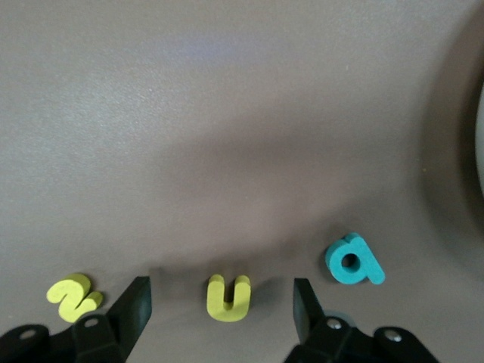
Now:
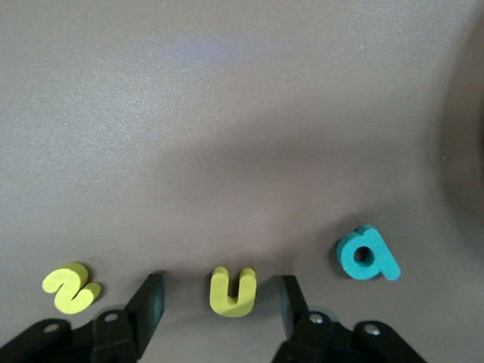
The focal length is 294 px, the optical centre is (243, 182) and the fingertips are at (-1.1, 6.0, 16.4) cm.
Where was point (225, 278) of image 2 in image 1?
[221, 285]
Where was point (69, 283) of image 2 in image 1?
[72, 293]
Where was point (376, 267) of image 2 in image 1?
[362, 272]
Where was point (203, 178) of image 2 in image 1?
[199, 174]
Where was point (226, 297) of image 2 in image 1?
[222, 303]
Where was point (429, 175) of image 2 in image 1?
[411, 175]
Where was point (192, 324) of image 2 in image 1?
[189, 328]
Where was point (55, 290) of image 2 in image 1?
[59, 300]
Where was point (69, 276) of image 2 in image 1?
[73, 286]
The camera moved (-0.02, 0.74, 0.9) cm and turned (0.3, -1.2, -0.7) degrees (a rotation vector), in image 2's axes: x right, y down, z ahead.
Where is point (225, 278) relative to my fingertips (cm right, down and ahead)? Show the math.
In image 1: (221, 285)
Lens distortion: small
Corrected for the turn = (221, 285) rotated by (-0.3, 1.2, 0.7) degrees = (226, 286)
Shift in y = 286 - 278 = 8 px, too small to triangulate
Depth ≈ 14.7 cm
Right of the camera = (x - centre x) · depth / focal length = (225 - 243) · 14.7 / 294 = -0.9 cm
Down from the camera = (y - centre y) · depth / focal length = (278 - 182) · 14.7 / 294 = 4.8 cm
Offset = (right, down, depth) - fingertips = (-0.9, 4.8, 14.7) - (-1.1, 6.0, 16.4) = (0.2, -1.2, -1.7) cm
If I closed now, would that point be between the fingertips? maybe
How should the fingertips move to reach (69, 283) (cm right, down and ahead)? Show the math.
In image 1: (72, 293)
Lens distortion: small
Corrected for the turn = (72, 293) rotated by (-0.3, 1.2, 0.7) degrees = (78, 291)
Shift in x = 78 - 69 = 9 px, too small to triangulate
Depth ≈ 14.5 cm
Right of the camera = (x - centre x) · depth / focal length = (69 - 243) · 14.5 / 294 = -8.6 cm
Down from the camera = (y - centre y) · depth / focal length = (283 - 182) · 14.5 / 294 = 5.0 cm
Offset = (right, down, depth) - fingertips = (-8.6, 5.0, 14.5) - (-1.1, 6.0, 16.4) = (-7.5, -1.0, -1.9) cm
If I closed now, would that point be between the fingertips? no
